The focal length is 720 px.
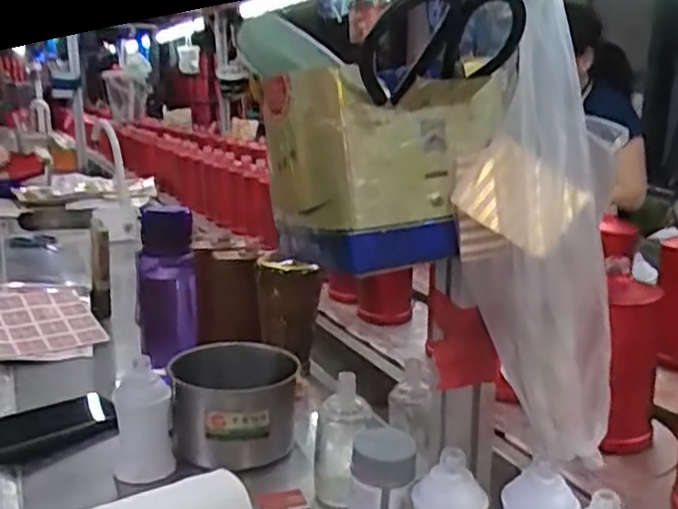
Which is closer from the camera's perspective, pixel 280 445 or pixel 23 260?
pixel 280 445

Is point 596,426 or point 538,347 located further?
point 538,347

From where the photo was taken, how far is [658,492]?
0.689 metres

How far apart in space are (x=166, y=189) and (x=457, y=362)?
1829 millimetres

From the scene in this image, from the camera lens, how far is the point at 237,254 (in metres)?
1.018

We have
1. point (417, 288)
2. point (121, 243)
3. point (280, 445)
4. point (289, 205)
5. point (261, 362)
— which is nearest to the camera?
point (289, 205)

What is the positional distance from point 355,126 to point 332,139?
2.2 cm

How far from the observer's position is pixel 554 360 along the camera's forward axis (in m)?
0.492

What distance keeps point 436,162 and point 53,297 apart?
2.717 ft

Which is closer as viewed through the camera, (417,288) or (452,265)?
(452,265)

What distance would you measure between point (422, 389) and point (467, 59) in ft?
1.037

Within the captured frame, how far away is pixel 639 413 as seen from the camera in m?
0.725

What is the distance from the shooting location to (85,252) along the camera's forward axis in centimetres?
172.2

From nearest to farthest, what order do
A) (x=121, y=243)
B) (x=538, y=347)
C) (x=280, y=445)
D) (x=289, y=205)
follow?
1. (x=538, y=347)
2. (x=289, y=205)
3. (x=280, y=445)
4. (x=121, y=243)

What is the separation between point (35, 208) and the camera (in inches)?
81.29

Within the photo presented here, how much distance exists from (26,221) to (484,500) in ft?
6.120

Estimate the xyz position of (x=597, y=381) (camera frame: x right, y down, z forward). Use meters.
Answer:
(0.163, 0.080, 0.451)

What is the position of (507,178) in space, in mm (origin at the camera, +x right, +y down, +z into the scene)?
(116, -53, 492)

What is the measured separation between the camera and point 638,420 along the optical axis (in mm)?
722

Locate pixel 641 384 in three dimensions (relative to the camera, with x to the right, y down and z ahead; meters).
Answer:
(0.308, 0.132, 0.728)

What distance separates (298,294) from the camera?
0.923 m

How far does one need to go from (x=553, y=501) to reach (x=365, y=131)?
307 mm

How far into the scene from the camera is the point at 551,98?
1.575 ft
